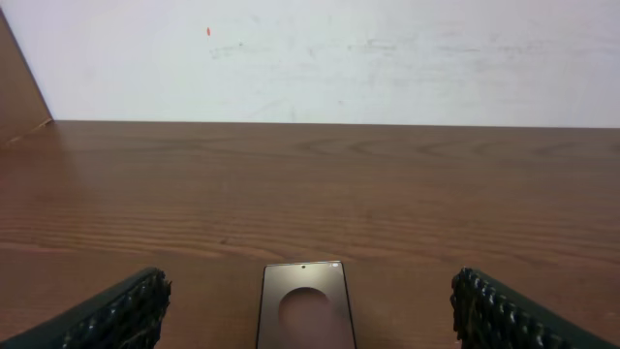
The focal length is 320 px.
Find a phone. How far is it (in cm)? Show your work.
Pixel: (304, 316)
Opposite edges: (261, 304), (349, 304)
Span in the image = 349 - 261 = 88 px
Real span ~ 7.7 cm
Depth = focal length * real span / span in the image = 320 * 7.7 / 88 = 28.0 cm
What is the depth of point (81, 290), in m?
0.285
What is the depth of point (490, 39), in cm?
52.2
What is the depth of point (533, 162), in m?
0.484
